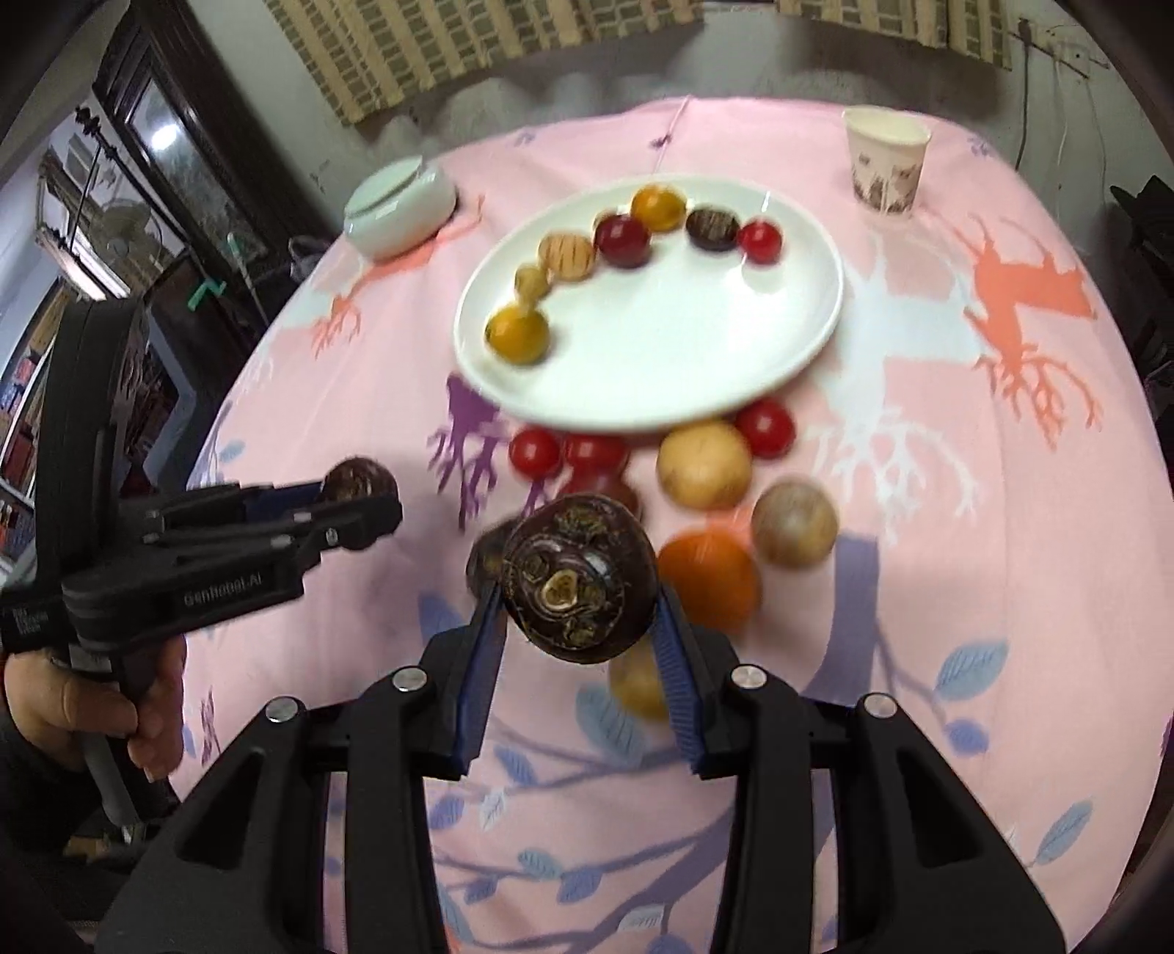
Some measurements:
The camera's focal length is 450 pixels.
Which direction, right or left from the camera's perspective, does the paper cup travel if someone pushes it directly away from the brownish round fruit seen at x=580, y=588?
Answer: right
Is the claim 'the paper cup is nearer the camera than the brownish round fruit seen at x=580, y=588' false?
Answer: yes
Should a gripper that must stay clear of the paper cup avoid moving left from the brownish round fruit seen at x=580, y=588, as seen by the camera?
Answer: no
